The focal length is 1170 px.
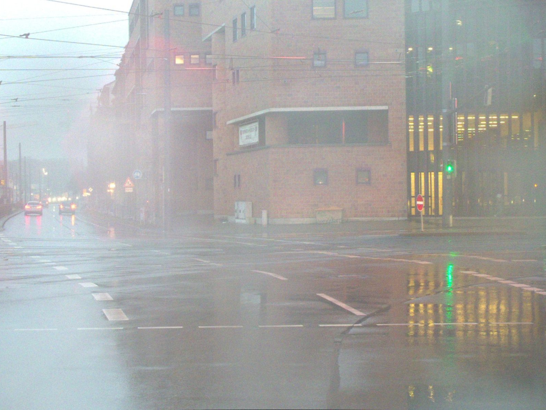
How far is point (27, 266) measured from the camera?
187 ft

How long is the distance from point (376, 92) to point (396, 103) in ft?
4.35

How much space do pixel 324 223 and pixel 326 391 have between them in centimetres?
5744

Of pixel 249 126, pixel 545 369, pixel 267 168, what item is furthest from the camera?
pixel 249 126

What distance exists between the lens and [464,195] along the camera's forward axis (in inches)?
2555

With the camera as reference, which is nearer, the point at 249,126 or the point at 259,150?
the point at 259,150

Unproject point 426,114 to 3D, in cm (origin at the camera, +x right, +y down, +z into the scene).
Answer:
(867, -509, 6611)

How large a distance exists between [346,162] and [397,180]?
3.06m

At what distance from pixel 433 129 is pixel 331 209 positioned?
7377mm

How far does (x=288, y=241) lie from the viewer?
66389mm

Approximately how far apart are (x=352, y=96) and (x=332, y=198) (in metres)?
5.80

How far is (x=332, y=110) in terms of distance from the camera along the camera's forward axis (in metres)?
66.4

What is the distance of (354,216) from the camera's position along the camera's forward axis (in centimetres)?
6613

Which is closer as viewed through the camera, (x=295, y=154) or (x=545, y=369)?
(x=545, y=369)

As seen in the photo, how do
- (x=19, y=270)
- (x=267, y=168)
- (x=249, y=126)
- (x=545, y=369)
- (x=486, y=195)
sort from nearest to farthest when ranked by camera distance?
(x=545, y=369)
(x=19, y=270)
(x=486, y=195)
(x=267, y=168)
(x=249, y=126)

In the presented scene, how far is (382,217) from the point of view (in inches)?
2600

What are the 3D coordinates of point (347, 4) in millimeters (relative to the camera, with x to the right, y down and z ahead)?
(4202, -11240, 66006)

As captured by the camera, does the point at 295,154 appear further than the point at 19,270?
Yes

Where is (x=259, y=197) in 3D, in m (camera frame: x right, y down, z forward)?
(-0.80, -0.42, 71.78)

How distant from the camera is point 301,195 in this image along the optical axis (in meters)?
66.3

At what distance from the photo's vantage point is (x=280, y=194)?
6644cm

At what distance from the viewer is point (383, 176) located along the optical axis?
217ft

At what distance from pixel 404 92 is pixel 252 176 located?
1250 cm
